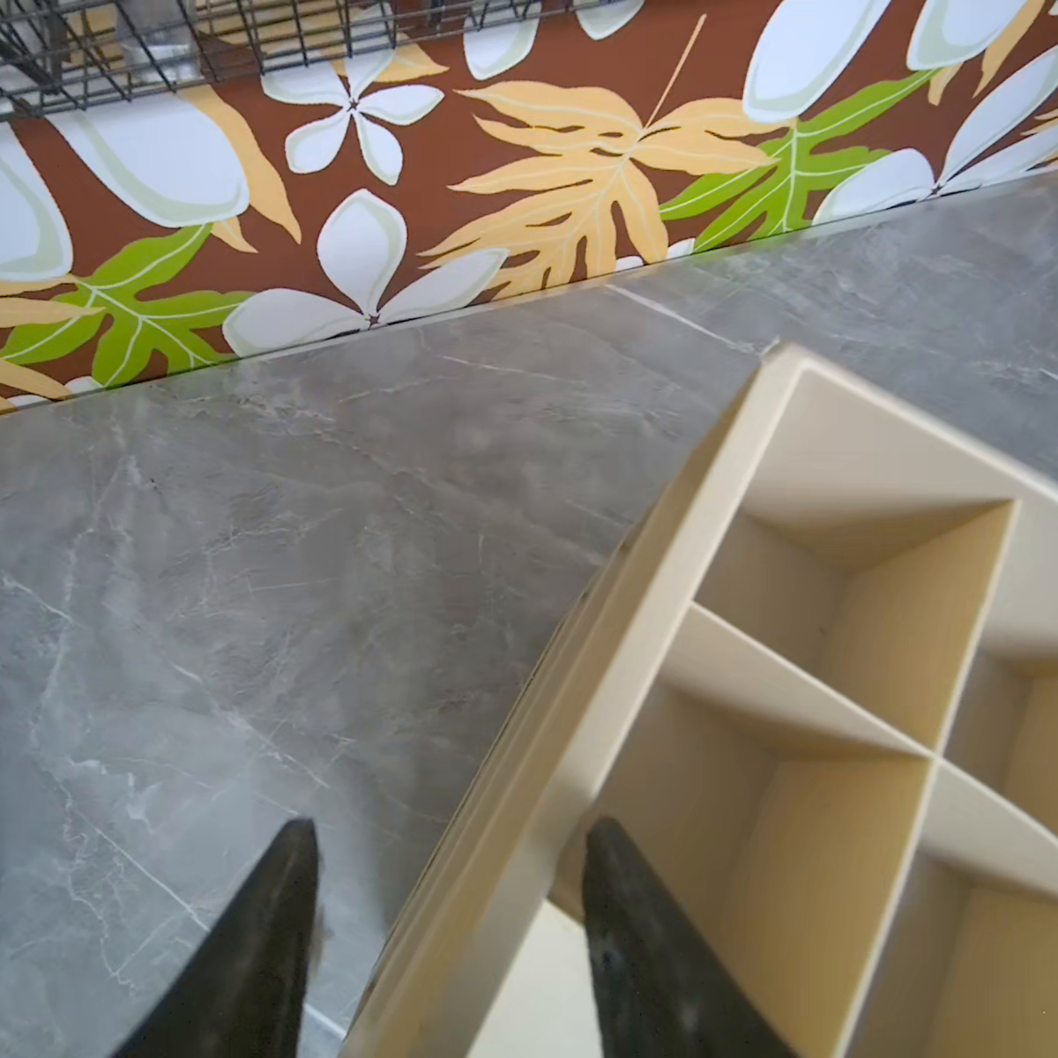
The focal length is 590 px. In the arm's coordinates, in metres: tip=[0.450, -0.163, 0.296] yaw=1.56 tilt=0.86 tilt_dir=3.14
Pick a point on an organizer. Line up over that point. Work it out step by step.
Organizer: pixel (820, 420)
Where the gripper would land: (452, 805)
Offset right in the image ≈ 0.082 m
Offset up in the image ≈ 0.078 m
Image right, in the arm's axes = (cos(yaw), sin(yaw)) = (cos(1.56), sin(1.56)) = (0.011, 1.000)
Image up, in the arm's axes = (-sin(yaw), cos(yaw)) = (-1.000, 0.011)
Move = offset right × image right + offset up × image up = 0.082 × (0.011, 1.000) + 0.078 × (-1.000, 0.011) = (-0.077, 0.083) m
Goal = tip + move = (0.450, -0.163) + (-0.077, 0.083) = (0.373, -0.080) m
Distance to move = √((-0.077)² + 0.083²) = 0.113 m
Already lined up (within 0.02 m)? 0.113 ≥ 0.02, so no
